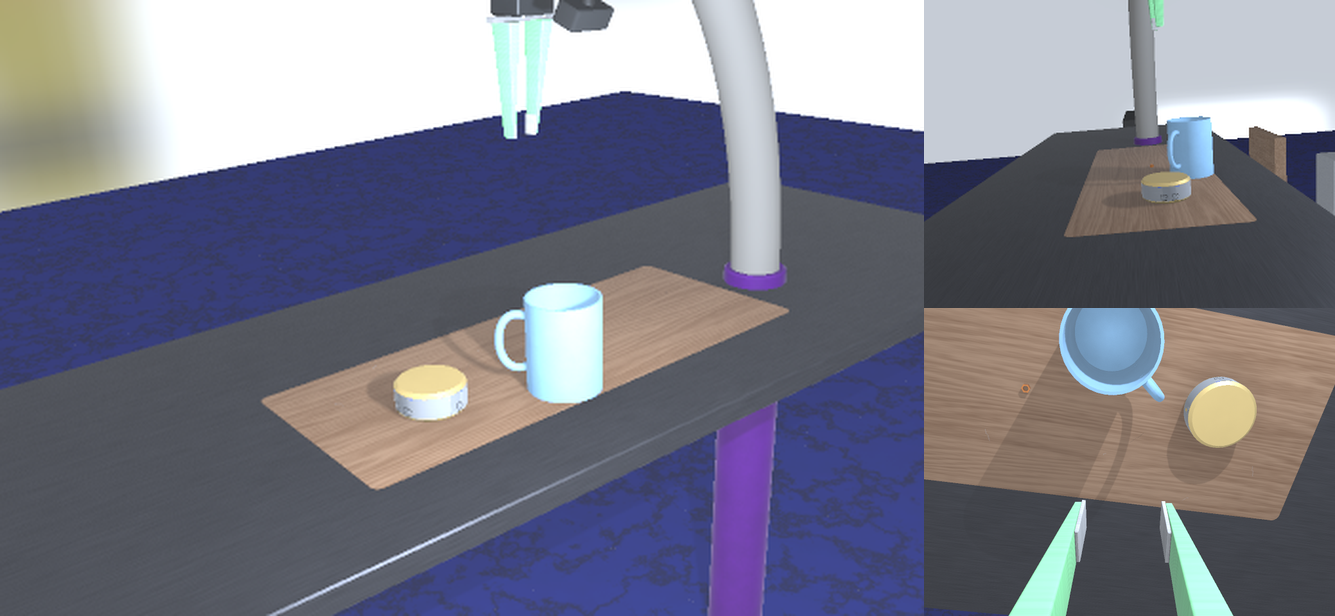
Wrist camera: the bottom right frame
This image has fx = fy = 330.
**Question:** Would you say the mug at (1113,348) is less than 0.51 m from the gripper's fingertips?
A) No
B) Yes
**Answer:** B)

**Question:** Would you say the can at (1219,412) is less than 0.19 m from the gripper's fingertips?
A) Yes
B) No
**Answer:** B)

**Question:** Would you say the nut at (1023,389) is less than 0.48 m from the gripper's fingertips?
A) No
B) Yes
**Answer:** B)

